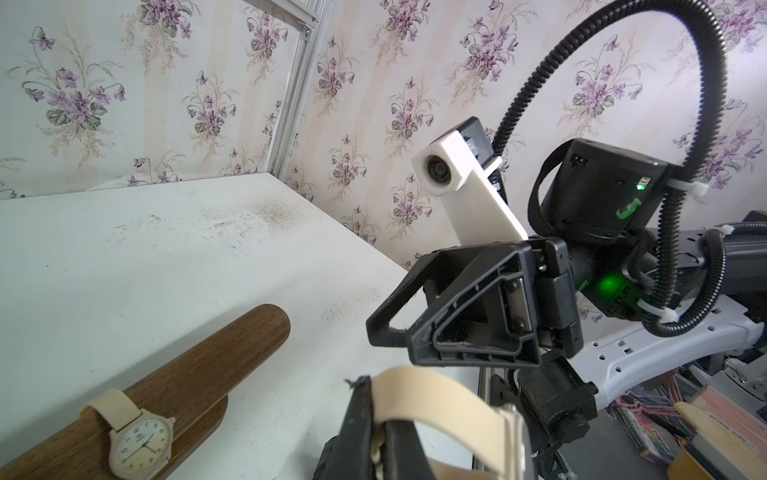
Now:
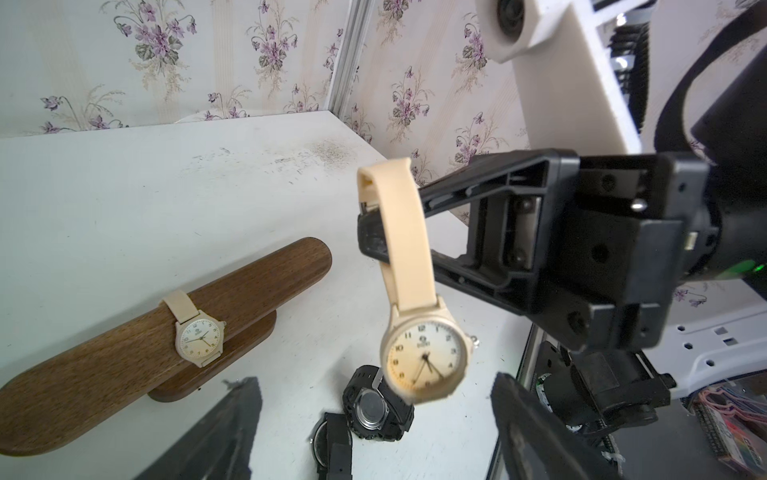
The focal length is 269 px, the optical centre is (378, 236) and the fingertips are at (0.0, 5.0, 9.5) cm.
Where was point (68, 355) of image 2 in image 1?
out of view
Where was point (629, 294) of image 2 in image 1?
[563, 321]
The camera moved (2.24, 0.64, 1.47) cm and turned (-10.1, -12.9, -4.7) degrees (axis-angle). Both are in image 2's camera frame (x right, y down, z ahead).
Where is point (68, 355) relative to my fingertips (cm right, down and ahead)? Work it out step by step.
Match in image 1: out of view, so can't triangulate
Depth by eye ≈ 17.7 cm
Right of the camera ≈ -20.5 cm
Down from the camera ≈ 7.3 cm
From the fingertips = (right, down, depth) − fingertips = (-20.5, 7.3, 17.7) − (0.0, 5.0, 9.5) = (-20.5, 2.3, 8.2) cm
Is that point where the fingertips would close? no
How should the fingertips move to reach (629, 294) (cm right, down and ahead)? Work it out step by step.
Match in image 1: (563, 321)
Lens distortion: small, but non-square pixels can throw off triangulation
Depth by eye ≈ 9.1 cm
Right of the camera ≈ 8.5 cm
Down from the camera ≈ 1.8 cm
From the fingertips = (right, down, depth) − fingertips = (8.5, 1.8, 9.1) − (0.0, 5.0, 9.5) = (8.5, -3.2, -0.4) cm
Is that point where the fingertips would close? no
